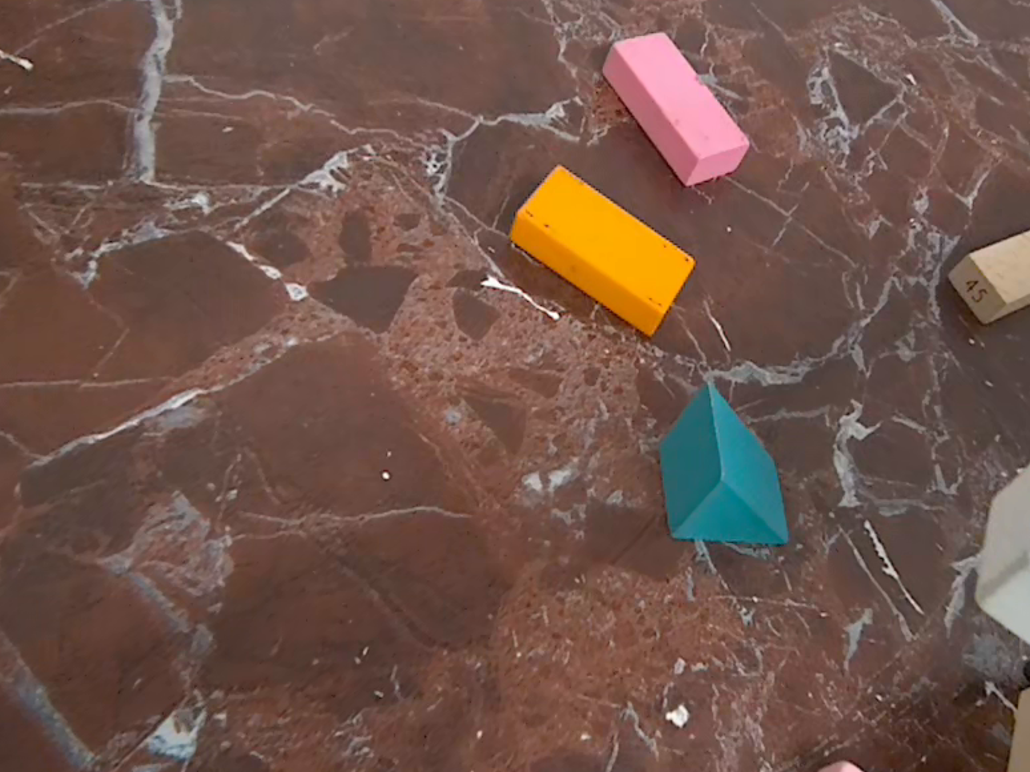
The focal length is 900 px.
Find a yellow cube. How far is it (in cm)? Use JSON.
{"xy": [574, 232], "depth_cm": 29.8}
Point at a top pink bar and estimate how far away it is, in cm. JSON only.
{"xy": [697, 137], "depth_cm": 34.5}
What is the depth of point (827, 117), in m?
0.40
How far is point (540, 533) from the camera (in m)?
0.26
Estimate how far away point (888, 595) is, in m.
0.29
